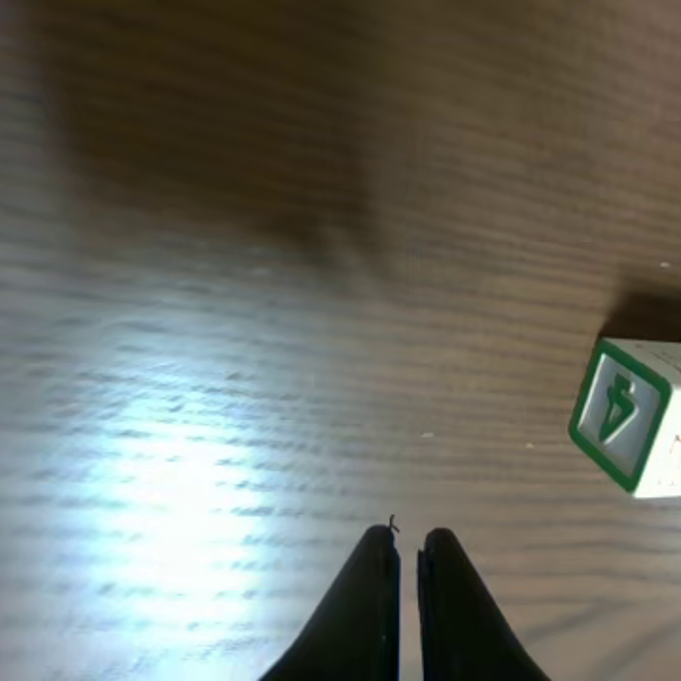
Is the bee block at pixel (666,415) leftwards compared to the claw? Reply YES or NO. NO
